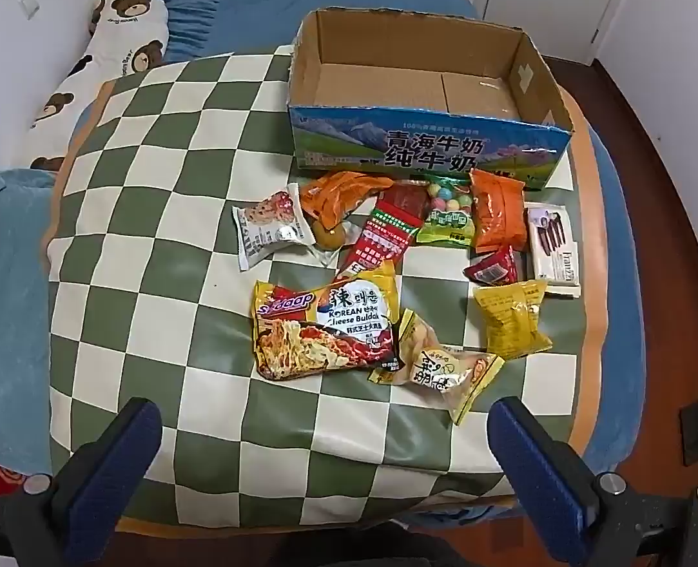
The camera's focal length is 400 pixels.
camera range to the surface at (86, 72):
91 cm
distance from camera to the surface at (485, 158):
40 cm
the surface at (180, 34) vs the surface at (584, 261) nearer:
The surface at (584, 261)
